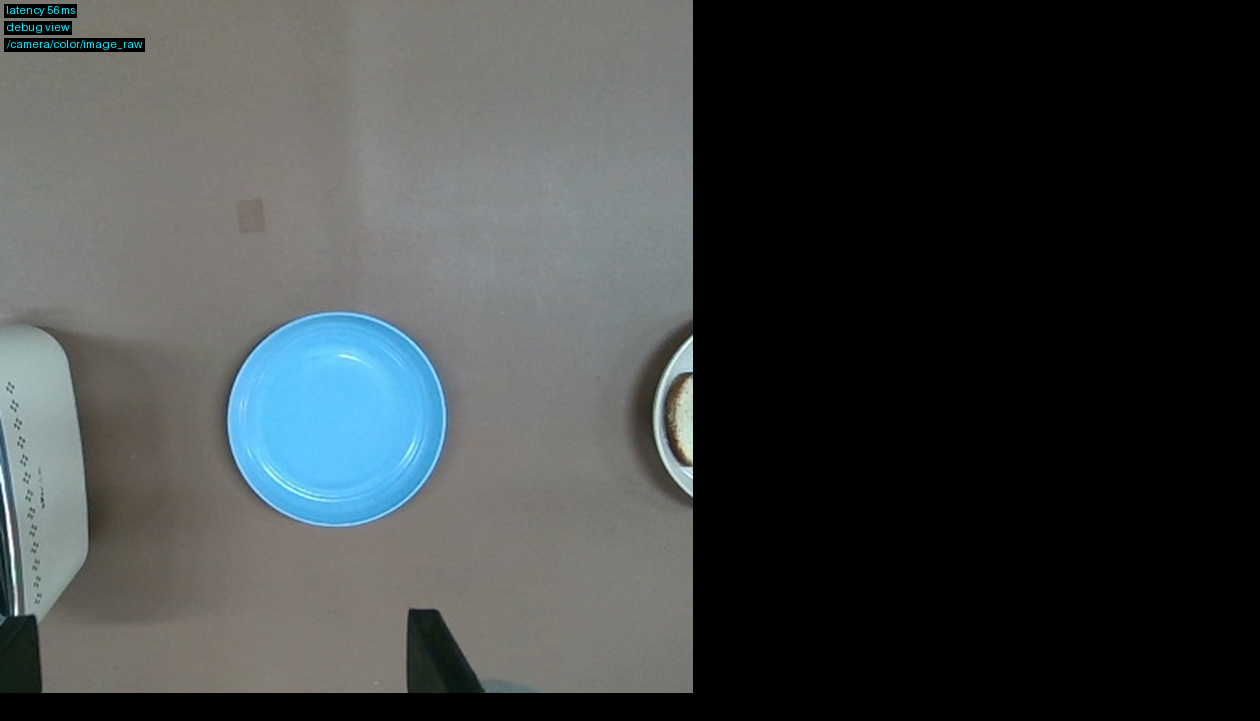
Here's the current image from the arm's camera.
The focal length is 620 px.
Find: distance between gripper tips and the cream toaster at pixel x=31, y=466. 33.4 centimetres.
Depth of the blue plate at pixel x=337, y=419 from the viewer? 58.4 centimetres.
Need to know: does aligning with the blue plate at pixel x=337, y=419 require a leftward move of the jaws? No.
